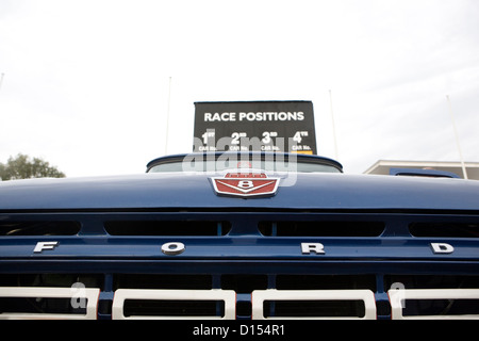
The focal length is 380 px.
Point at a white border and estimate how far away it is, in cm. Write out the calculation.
Pixel: (313, 296)
Endpoints: (251, 301), (375, 302)
Size in the image = √((375 - 251)² + (302 - 301)²) = 124 px
Real size ≈ 32.9 cm
Distance = focal length · real size / size in the image = 380 · 32.9 / 124 = 100.8 cm
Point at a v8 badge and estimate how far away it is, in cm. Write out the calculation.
Pixel: (246, 183)
Endpoints: (212, 182), (278, 184)
Size in the image = √((278 - 212)² + (184 - 182)²) = 66 px
Real size ≈ 20.8 cm
Distance = focal length · real size / size in the image = 380 · 20.8 / 66 = 119.8 cm
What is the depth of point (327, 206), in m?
1.13
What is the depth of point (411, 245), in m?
1.10
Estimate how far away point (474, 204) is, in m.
1.15
